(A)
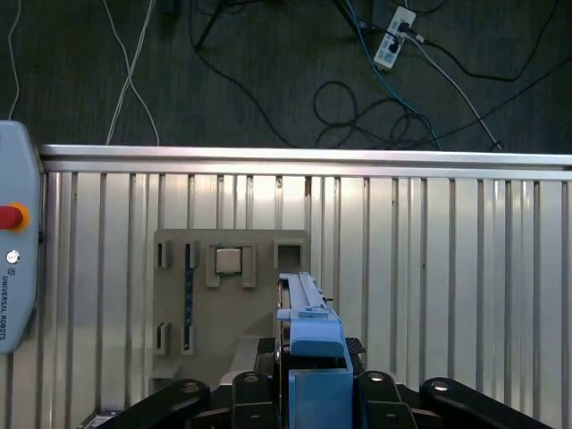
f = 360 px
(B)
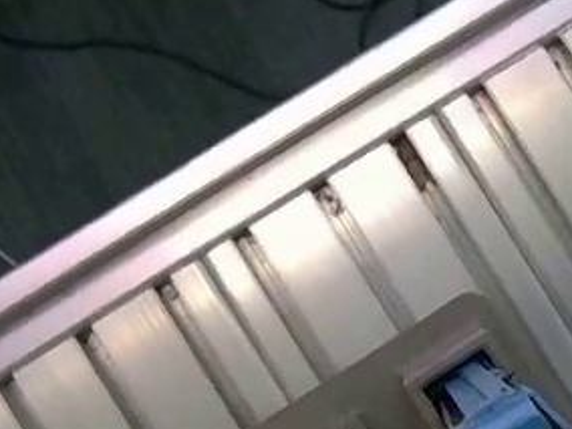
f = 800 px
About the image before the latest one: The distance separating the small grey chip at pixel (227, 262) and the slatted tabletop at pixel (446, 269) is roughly 30 cm.
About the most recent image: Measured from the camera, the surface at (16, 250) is 125 cm away.
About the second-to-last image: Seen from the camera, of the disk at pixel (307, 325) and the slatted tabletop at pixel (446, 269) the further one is the slatted tabletop.
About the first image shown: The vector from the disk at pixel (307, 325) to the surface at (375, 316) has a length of 38 cm.
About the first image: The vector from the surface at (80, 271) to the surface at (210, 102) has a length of 99 cm.
